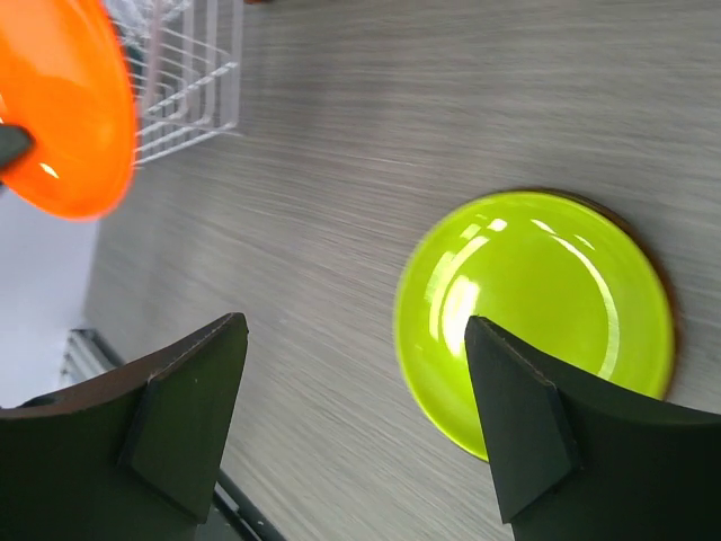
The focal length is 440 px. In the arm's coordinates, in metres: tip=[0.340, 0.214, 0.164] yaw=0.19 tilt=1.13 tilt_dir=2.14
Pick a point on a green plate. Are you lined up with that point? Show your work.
Green plate: pixel (534, 262)
Going straight down, the gripper lands at: (513, 324)
Error right in the picture ≈ 0.017 m
Error up in the picture ≈ 0.035 m
Picture right, in the arm's axes = (cos(yaw), sin(yaw)) = (cos(0.19), sin(0.19)) = (0.982, 0.189)
Picture up, in the arm's axes = (-sin(yaw), cos(yaw)) = (-0.189, 0.982)
Move = error right × picture right + error up × picture up = 0.017 × (0.982, 0.189) + 0.035 × (-0.189, 0.982) = (0.010, 0.038) m
New position = tip + move = (0.340, 0.214) + (0.010, 0.038) = (0.350, 0.252) m
Distance to move = √(0.010² + 0.038²) = 0.039 m
Lined up (within 0.02 m)? 0.039 ≥ 0.02, so no
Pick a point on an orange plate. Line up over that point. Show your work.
Orange plate: pixel (63, 73)
Going straight down, the gripper lands at: (513, 324)
Error right in the picture ≈ -0.172 m
Error up in the picture ≈ 0.135 m
Picture right, in the arm's axes = (cos(yaw), sin(yaw)) = (cos(0.19), sin(0.19)) = (0.982, 0.189)
Picture up, in the arm's axes = (-sin(yaw), cos(yaw)) = (-0.189, 0.982)
Move = error right × picture right + error up × picture up = -0.172 × (0.982, 0.189) + 0.135 × (-0.189, 0.982) = (-0.194, 0.100) m
New position = tip + move = (0.340, 0.214) + (-0.194, 0.100) = (0.146, 0.314) m
Distance to move = √((-0.194)² + 0.100²) = 0.218 m
Lined up before moving (within 0.02 m)? 0.218 ≥ 0.02, so no
